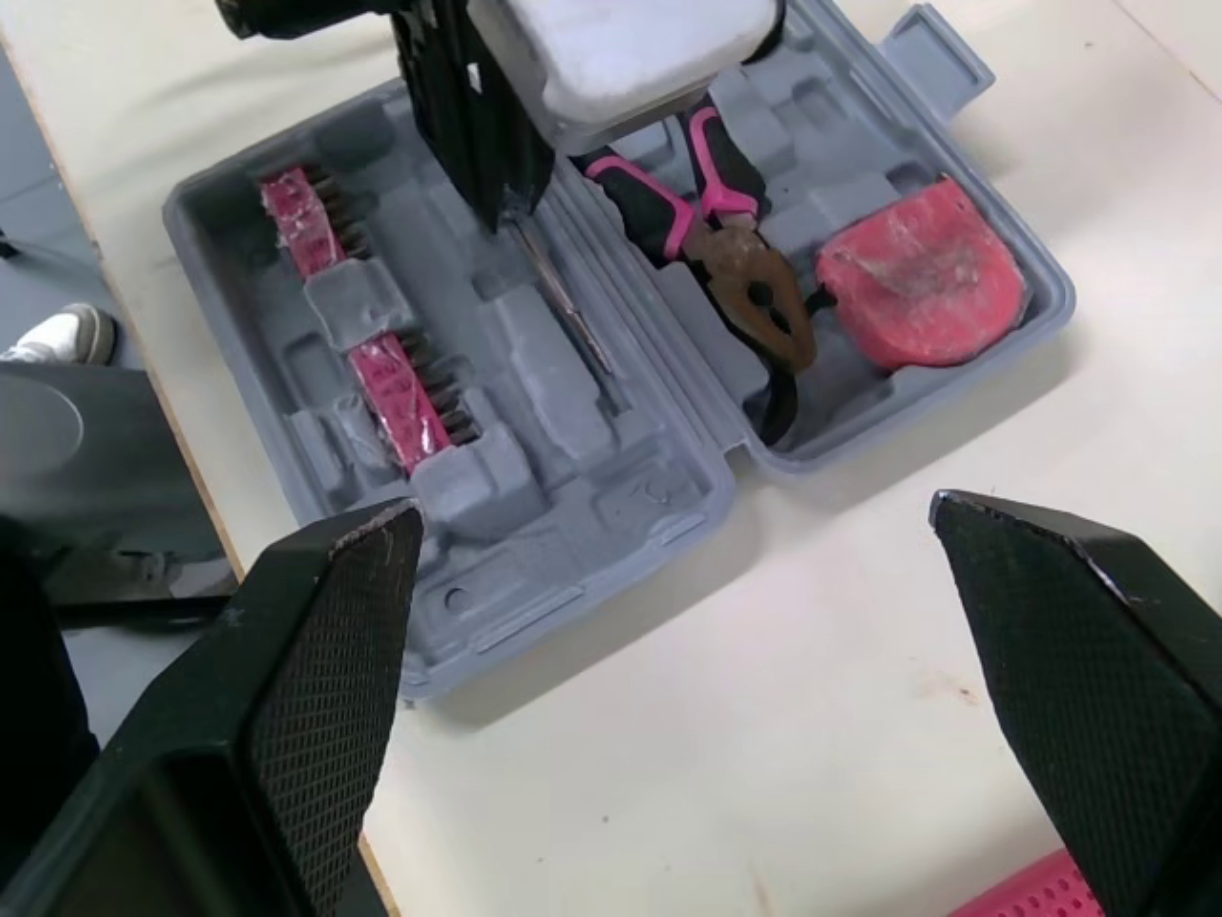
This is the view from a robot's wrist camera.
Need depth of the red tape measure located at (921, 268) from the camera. 23.7 centimetres
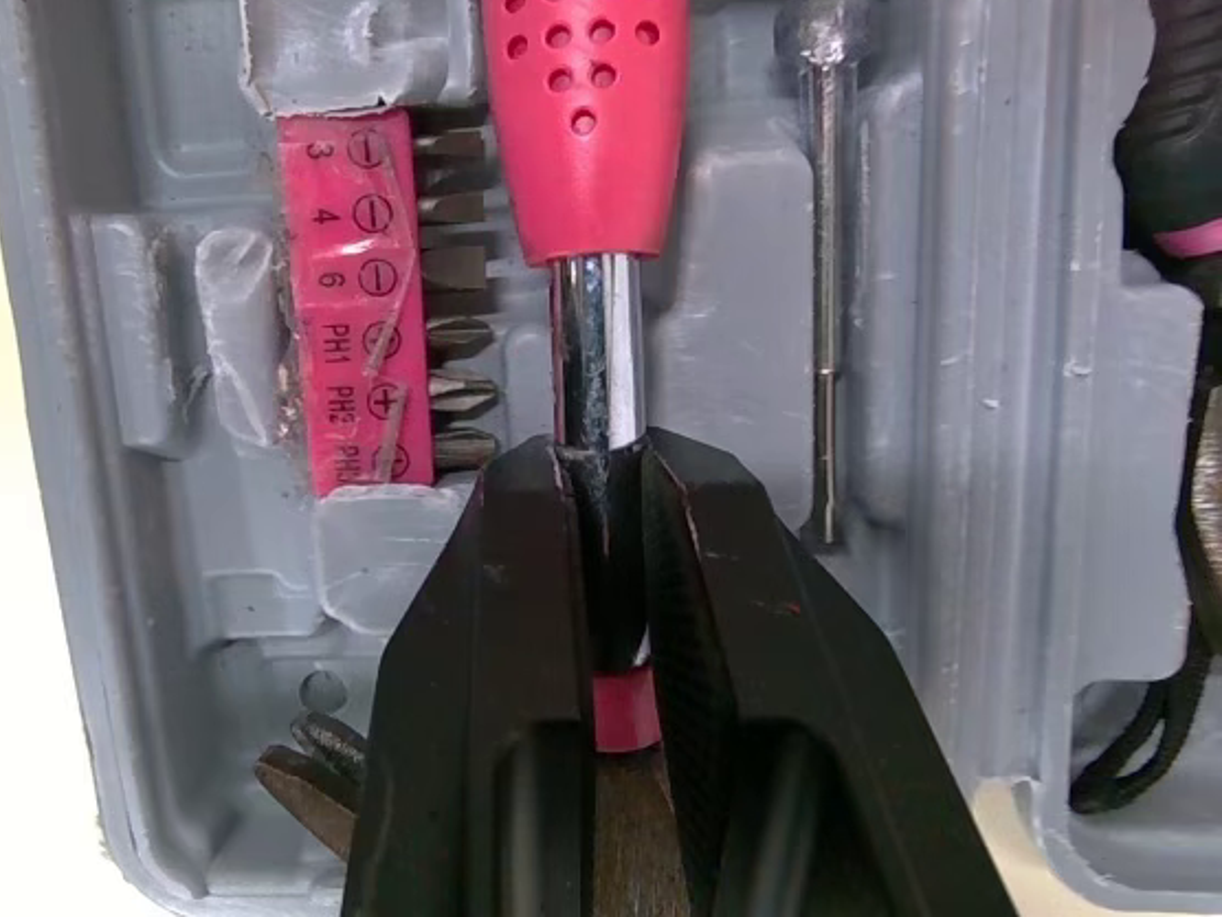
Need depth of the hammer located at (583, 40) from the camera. 8.8 centimetres
